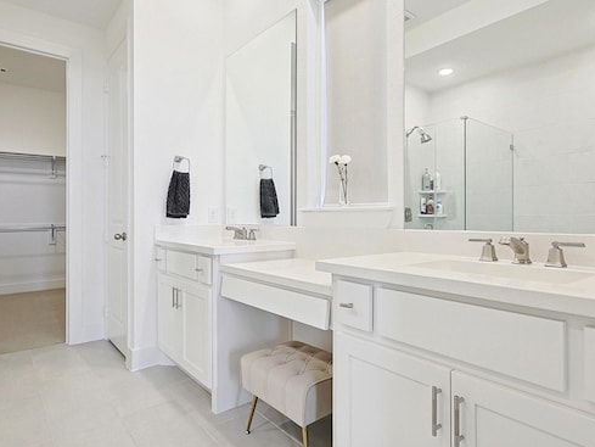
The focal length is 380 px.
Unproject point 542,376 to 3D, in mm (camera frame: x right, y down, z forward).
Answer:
(521, 326, 843)

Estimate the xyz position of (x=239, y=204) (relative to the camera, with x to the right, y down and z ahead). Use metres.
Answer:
(-0.44, -0.15, 2.83)

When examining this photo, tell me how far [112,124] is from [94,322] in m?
1.67

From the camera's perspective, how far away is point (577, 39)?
128 centimetres

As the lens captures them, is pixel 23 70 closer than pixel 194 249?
No

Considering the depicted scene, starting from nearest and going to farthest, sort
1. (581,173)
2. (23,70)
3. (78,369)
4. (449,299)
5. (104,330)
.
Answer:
(449,299) → (581,173) → (78,369) → (104,330) → (23,70)

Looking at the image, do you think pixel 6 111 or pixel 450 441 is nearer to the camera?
pixel 450 441

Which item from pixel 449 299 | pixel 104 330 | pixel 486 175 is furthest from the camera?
pixel 104 330

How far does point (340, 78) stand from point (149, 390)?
7.08ft

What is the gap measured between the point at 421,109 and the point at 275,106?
1.06 metres

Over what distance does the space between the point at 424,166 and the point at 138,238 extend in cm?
192

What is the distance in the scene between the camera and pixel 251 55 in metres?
2.69

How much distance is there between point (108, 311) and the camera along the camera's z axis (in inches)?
126

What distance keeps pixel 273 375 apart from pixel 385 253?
2.36 ft

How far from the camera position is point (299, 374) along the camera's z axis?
1646 millimetres

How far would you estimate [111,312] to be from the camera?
314cm

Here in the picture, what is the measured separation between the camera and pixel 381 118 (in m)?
1.91

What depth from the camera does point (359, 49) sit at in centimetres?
202

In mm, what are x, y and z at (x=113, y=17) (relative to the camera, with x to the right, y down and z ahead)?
(-1496, -1673, 3005)

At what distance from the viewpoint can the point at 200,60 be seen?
2862 mm

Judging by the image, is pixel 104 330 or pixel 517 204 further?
pixel 104 330

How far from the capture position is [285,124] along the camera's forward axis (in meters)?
2.41

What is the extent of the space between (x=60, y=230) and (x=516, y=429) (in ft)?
19.2
